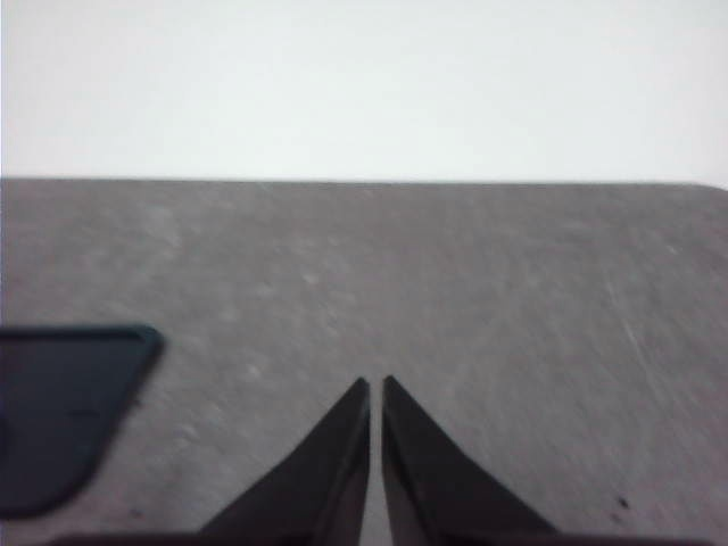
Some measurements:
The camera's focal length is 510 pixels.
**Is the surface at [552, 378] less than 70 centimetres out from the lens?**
Yes.

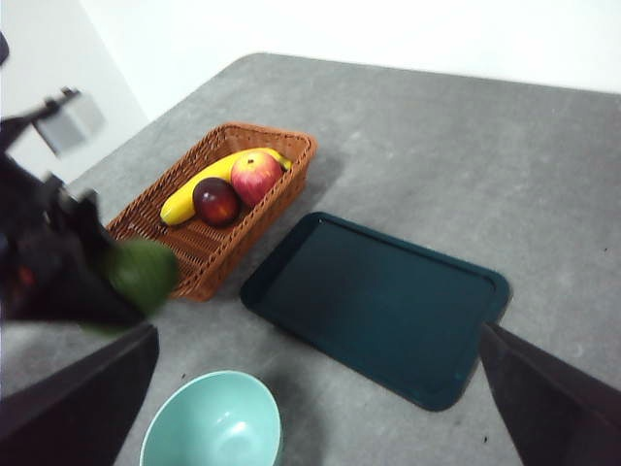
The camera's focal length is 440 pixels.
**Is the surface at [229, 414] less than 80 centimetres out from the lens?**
Yes.

